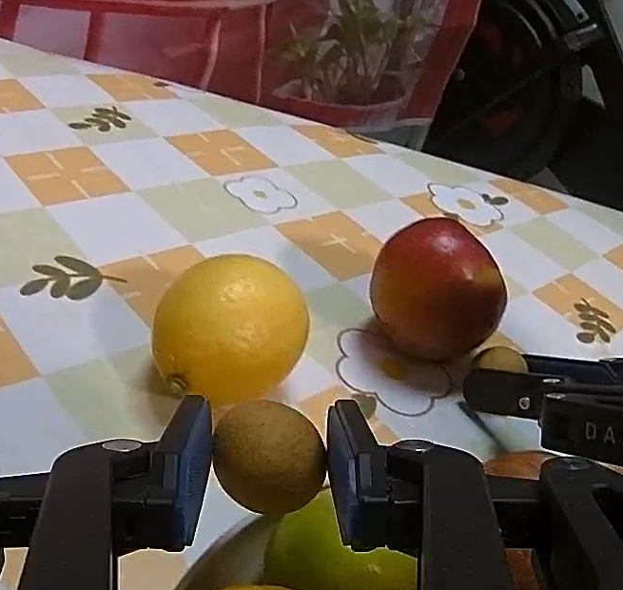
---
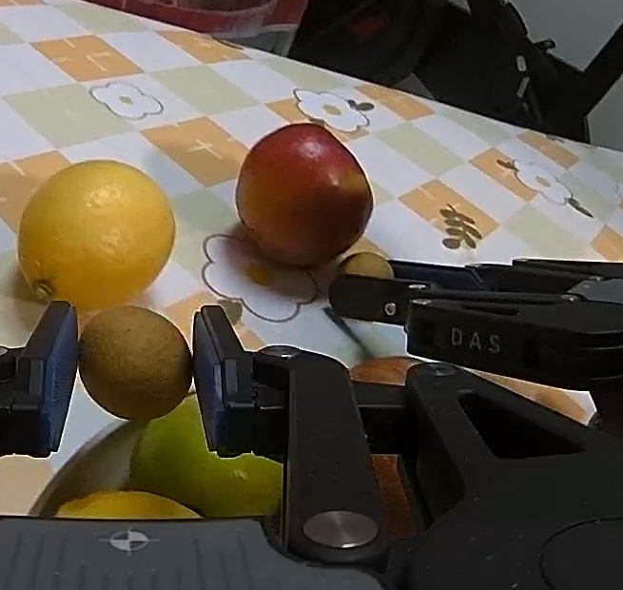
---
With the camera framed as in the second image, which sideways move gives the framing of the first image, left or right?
left
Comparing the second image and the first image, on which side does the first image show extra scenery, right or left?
left
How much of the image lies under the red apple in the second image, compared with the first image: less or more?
more
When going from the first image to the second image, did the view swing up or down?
down
